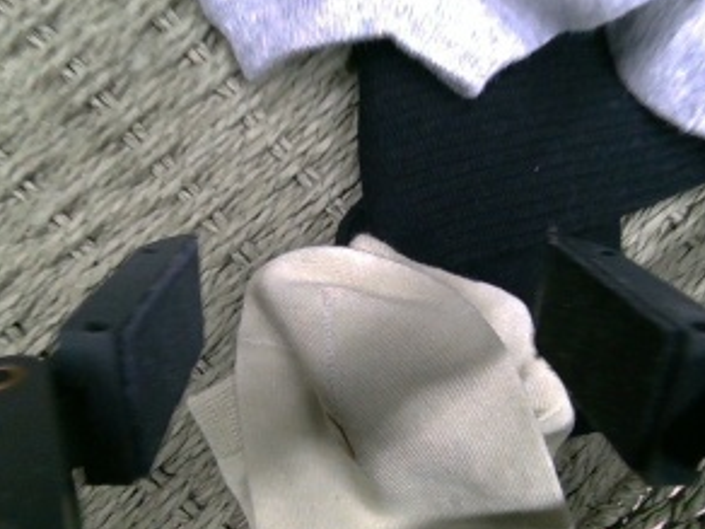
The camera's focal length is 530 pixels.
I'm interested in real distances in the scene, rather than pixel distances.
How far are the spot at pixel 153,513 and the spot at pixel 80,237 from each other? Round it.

about 3 inches

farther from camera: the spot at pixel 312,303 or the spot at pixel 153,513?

the spot at pixel 153,513

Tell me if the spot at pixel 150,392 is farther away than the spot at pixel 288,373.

nope

